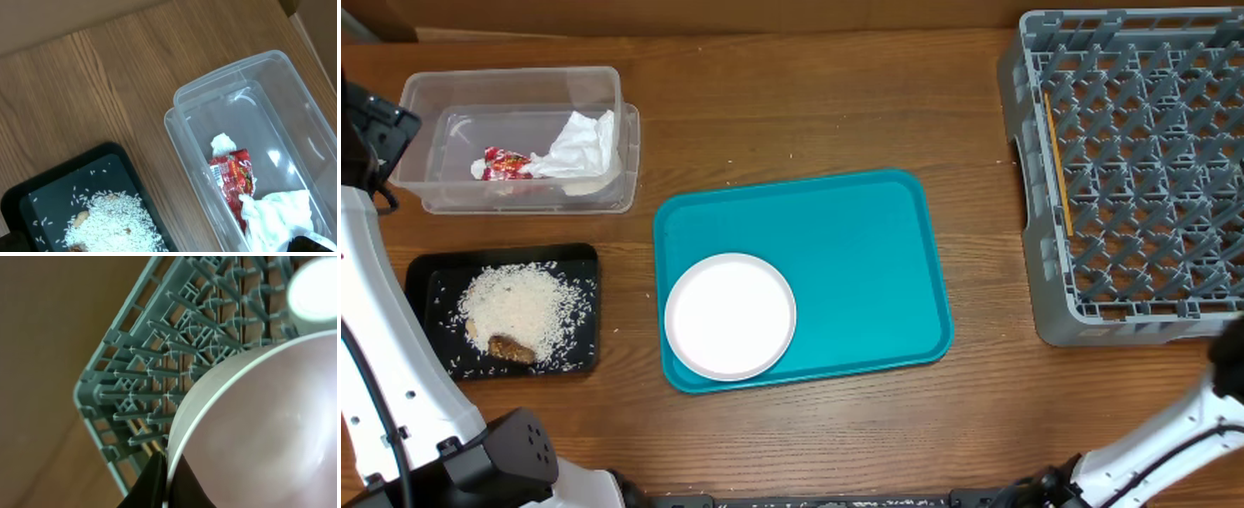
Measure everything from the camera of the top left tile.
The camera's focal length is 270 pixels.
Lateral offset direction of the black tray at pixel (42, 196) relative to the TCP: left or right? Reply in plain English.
The side of the gripper that the black tray at pixel (42, 196) is on is the left.

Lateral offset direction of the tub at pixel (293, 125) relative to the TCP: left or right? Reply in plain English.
Compared with the jaws, the tub at pixel (293, 125) is off to the right.

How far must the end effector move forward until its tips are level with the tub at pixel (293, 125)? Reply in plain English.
The remaining forward travel before the fingers are even with the tub at pixel (293, 125) is 0.350 m.

